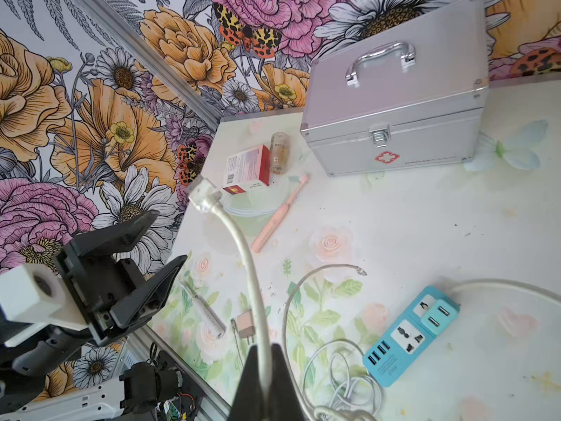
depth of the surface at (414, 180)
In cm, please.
approximately 47.0 cm
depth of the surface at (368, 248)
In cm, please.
approximately 46.9 cm
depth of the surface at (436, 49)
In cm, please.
approximately 35.6 cm
